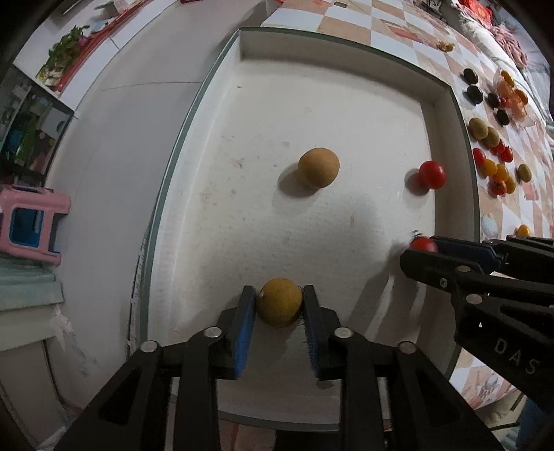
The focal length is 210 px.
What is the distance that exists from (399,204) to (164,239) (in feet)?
0.52

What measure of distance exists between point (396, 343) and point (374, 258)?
0.07 metres

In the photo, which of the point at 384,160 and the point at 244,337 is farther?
the point at 384,160

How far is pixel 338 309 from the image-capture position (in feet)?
0.42

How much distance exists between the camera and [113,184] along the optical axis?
14.4 centimetres

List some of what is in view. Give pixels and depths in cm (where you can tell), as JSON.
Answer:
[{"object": "stem", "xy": [416, 233]}, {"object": "tan round fruit", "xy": [318, 167], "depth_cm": 11.5}, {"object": "white shallow box", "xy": [446, 115]}, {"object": "yellow round fruit", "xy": [279, 307], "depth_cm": 10.4}, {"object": "red tomato", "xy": [431, 174], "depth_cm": 12.2}]

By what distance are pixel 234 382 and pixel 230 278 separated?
0.08m

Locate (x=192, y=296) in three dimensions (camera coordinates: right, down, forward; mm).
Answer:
(-58, 40, 130)

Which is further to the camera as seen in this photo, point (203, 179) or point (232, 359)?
point (203, 179)

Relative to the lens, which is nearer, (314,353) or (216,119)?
(314,353)

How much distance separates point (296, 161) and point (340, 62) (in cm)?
12.3

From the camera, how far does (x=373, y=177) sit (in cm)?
13.8

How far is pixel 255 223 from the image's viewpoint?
5.27 inches

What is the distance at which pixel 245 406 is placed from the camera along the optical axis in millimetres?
121

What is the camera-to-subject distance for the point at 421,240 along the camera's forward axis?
115mm

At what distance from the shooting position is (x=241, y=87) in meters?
0.15

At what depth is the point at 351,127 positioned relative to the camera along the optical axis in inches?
5.63

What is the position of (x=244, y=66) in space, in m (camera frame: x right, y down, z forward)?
(-0.032, -0.158, 0.150)
